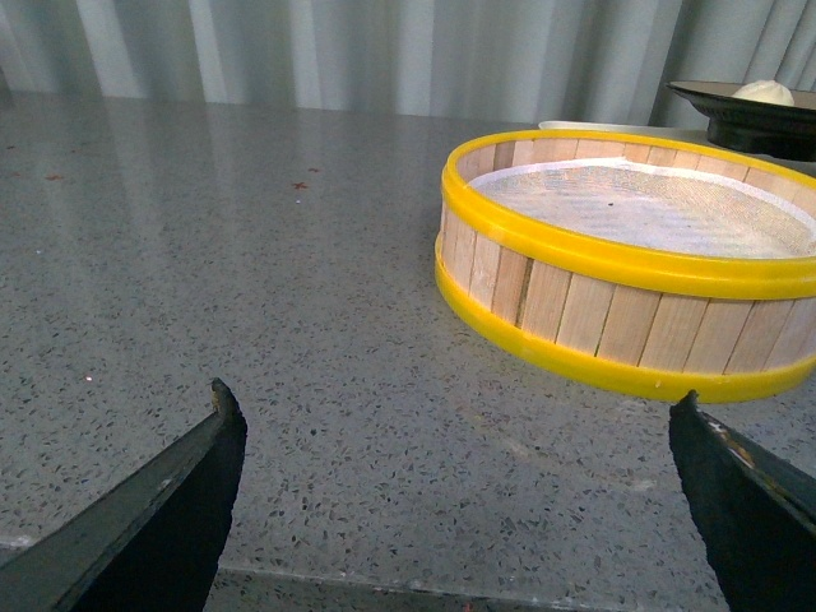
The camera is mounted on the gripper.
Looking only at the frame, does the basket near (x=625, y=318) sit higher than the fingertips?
Yes.
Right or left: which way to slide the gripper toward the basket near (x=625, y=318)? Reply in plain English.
Relative to my fingers, the basket near (x=625, y=318) is on my right.
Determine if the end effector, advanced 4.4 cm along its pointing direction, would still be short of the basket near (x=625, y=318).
yes
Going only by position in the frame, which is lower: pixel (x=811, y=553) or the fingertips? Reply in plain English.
Pixel (x=811, y=553) is lower in the frame.
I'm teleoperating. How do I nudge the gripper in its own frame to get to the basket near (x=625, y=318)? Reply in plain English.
The hand-frame displacement from the fingertips to the basket near (x=625, y=318) is 8.0 cm right, 3.6 cm down and 10.1 cm forward.
